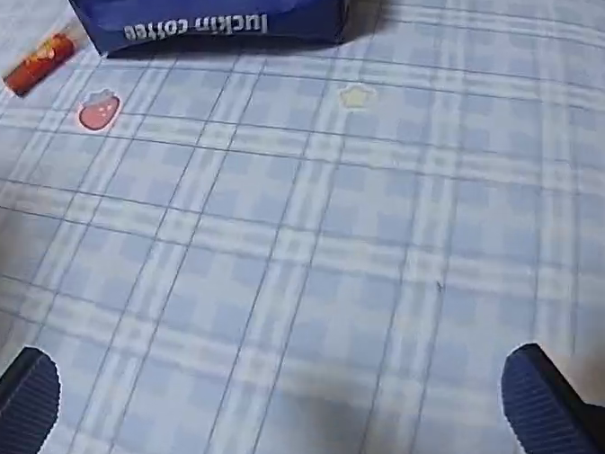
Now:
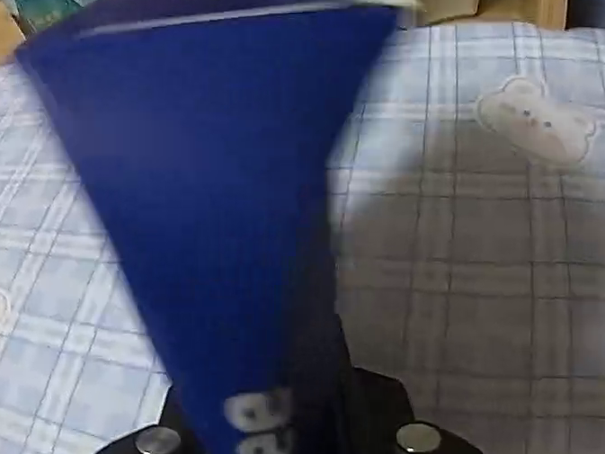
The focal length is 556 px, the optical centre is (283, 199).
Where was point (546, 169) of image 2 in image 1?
out of view
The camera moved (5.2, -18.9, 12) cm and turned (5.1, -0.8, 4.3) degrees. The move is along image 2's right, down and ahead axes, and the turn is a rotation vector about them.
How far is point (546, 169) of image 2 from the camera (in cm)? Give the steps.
Same point in image 1: out of view, so can't triangulate
Depth by eye ≈ 24.4 cm
